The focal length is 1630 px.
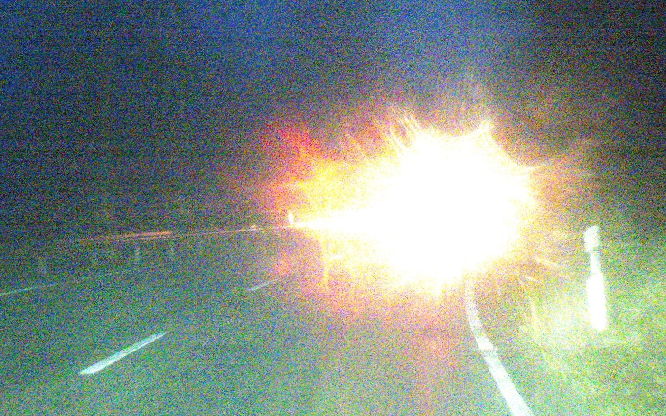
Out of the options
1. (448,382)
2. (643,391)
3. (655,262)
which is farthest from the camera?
(655,262)

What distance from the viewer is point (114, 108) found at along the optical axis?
1846 inches

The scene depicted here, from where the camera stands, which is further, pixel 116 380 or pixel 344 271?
pixel 344 271

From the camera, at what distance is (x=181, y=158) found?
60.2 metres

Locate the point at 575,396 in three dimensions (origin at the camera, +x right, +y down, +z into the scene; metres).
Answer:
(1.72, 1.33, 11.53)

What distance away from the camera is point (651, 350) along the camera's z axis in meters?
13.8

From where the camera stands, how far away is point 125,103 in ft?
154

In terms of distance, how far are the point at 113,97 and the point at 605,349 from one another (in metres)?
34.4

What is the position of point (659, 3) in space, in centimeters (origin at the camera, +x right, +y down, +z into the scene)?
(716, -447, 3554)

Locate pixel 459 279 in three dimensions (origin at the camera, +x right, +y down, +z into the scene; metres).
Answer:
(2.43, 1.36, 31.23)

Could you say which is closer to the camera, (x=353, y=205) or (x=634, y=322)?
(x=634, y=322)

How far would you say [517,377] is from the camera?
13.6m

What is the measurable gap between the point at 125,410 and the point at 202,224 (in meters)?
48.5

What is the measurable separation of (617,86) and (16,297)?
88.3ft

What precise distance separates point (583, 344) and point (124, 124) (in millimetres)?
33901

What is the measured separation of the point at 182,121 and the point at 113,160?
1317 centimetres

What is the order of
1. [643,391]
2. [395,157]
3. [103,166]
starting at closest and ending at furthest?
[643,391], [395,157], [103,166]

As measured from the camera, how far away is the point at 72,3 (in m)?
46.5

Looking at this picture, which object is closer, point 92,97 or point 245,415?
point 245,415

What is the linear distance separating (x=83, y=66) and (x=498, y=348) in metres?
32.1

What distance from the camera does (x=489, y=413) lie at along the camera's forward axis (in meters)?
11.5

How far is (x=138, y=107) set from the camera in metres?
46.9

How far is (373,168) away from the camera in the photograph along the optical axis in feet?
103
